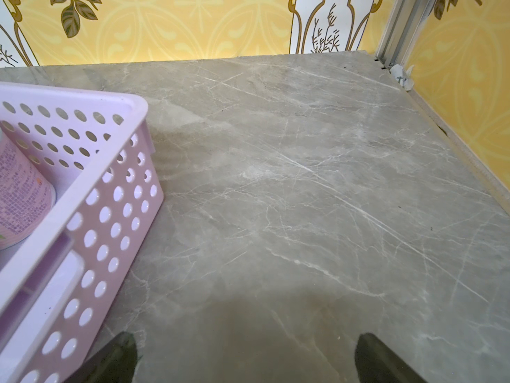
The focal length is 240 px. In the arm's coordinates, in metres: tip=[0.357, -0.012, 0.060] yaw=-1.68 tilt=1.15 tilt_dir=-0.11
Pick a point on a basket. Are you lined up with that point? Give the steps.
Basket: at (19, 307)
Where the gripper would land if lowered straight down: (241, 367)
Error right in the image ≈ -0.080 m
Error up in the image ≈ 0.007 m
Image right, in the arm's axes = (cos(yaw), sin(yaw)) = (cos(-1.68), sin(-1.68)) = (-0.109, -0.994)
Image up, in the arm's axes = (-sin(yaw), cos(yaw)) = (0.994, -0.109)
Move = error right * image right + error up * image up = -0.080 * (-0.109, -0.994) + 0.007 * (0.994, -0.109) = (0.016, 0.079) m
New position = tip + move = (0.357, -0.012) + (0.016, 0.079) = (0.373, 0.067) m
Distance to move = sqrt(0.016^2 + 0.079^2) = 0.081 m
Lined up (within 0.02 m)? 0.081 >= 0.02, so no
